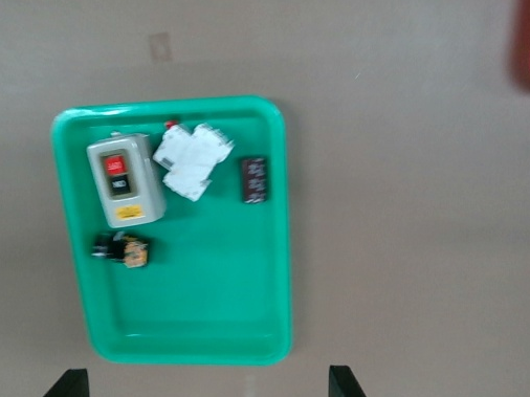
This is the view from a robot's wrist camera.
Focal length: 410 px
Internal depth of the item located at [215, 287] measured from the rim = 28 millimeters
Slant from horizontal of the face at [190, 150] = 2°
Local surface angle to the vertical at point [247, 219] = 89°
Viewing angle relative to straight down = 15°
